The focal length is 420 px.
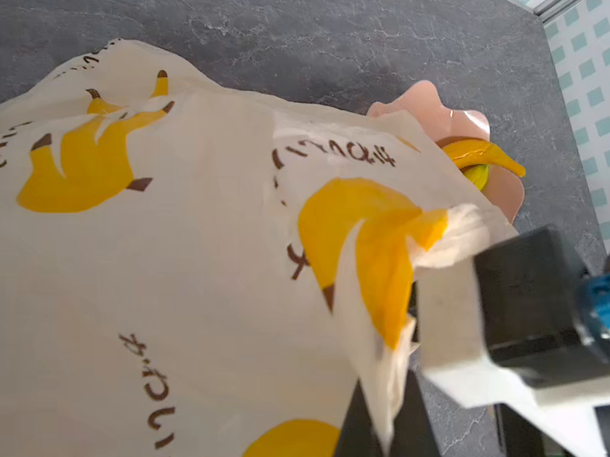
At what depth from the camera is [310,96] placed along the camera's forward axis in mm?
453

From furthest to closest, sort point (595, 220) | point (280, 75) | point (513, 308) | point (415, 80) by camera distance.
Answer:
point (595, 220) → point (415, 80) → point (280, 75) → point (513, 308)

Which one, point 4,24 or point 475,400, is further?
point 4,24

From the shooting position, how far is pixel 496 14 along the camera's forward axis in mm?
675

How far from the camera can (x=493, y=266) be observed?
0.362 feet

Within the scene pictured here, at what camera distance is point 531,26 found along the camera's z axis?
72.4cm

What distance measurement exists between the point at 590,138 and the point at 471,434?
589 mm

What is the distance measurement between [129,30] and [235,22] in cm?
10.1

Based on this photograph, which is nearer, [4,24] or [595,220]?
[4,24]

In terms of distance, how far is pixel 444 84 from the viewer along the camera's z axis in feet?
1.850

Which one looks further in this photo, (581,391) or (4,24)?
(4,24)

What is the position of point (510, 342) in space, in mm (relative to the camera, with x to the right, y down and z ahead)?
(50, 26, 99)

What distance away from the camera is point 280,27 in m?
0.453

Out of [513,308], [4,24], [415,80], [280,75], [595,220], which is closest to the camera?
[513,308]

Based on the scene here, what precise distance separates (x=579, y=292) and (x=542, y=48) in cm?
82.7

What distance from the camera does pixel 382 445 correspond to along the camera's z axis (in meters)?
0.075

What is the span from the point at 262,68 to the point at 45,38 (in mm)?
177

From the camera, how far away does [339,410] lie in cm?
14.0

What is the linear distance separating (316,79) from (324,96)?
21 mm

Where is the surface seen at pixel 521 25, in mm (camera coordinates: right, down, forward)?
(419, -367, 707)

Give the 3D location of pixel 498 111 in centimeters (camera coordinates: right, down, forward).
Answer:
(31.2, -17.5, 61.1)

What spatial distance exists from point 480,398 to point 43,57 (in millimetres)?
380

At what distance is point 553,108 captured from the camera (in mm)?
696
